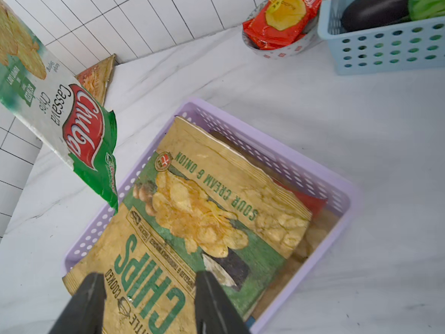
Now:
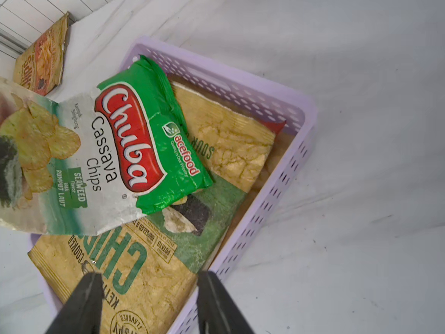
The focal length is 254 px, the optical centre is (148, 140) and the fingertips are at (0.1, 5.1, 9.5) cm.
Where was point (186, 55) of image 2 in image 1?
[235, 121]
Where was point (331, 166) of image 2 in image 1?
[364, 246]
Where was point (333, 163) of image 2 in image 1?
[367, 244]
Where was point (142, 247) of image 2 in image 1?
[181, 293]
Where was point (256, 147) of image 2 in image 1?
[296, 218]
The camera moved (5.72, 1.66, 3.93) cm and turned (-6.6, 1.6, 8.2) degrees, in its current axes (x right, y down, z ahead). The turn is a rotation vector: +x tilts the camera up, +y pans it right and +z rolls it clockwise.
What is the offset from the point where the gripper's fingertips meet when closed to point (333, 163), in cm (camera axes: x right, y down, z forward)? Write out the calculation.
Match in image 1: (367, 244)
Lens distortion: small
Corrected for the turn = (367, 244) rotated by (6.6, -1.6, -8.2) degrees = (358, 180)
Shift in x = 358 - 333 = 25 px
Pixels from centre = 358 - 148 = 210 px
Depth = (focal length × move right - pixels from centre × move ahead) / shift = (254 × 5.72 - 210 × 3.93) / 25 = (1452.88 - 825.3) / 25 = 627.58 / 25 = 25.1 cm
Right of the camera ≈ 18.4 cm
Down from the camera ≈ 2.1 cm
Offset = (right, down, depth) - fingertips = (18.4, 2.1, 25.1) - (0.1, 5.1, 9.5) = (18.3, -3.0, 15.6) cm
If I closed now, would that point be between the fingertips? no
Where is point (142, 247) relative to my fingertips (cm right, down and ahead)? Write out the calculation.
Match in image 1: (181, 293)
Lens distortion: small
Corrected for the turn = (181, 293) rotated by (6.6, -1.6, -8.2) degrees = (190, 250)
Shift in x = 190 - 142 = 48 px
Pixels from centre = 190 - 148 = 42 px
Depth = (focal length × move right - pixels from centre × move ahead) / shift = (254 × 5.72 - 42 × 3.93) / 48 = (1452.88 - 165.06) / 48 = 1287.82 / 48 = 26.8 cm
Right of the camera ≈ -0.7 cm
Down from the camera ≈ 10.5 cm
Offset = (right, down, depth) - fingertips = (-0.7, 10.5, 26.8) - (0.1, 5.1, 9.5) = (-0.8, 5.4, 17.3) cm
If I closed now, would that point be between the fingertips? no
